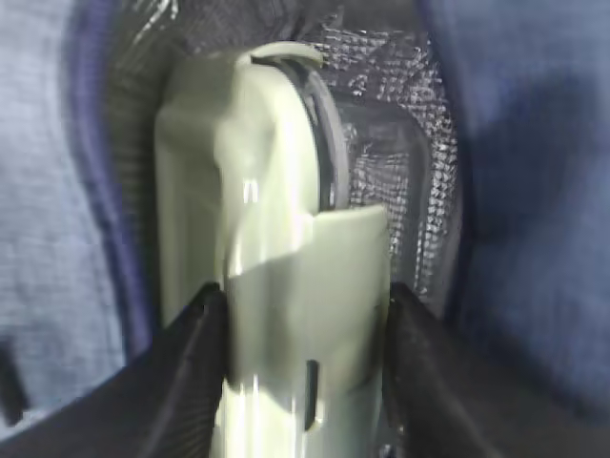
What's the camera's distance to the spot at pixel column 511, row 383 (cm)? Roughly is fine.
7 centimeters
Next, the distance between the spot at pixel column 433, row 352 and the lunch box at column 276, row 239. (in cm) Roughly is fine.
4 centimeters
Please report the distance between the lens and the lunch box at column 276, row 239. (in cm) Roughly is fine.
10 centimeters
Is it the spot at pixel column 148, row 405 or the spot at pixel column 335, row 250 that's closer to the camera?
the spot at pixel column 148, row 405
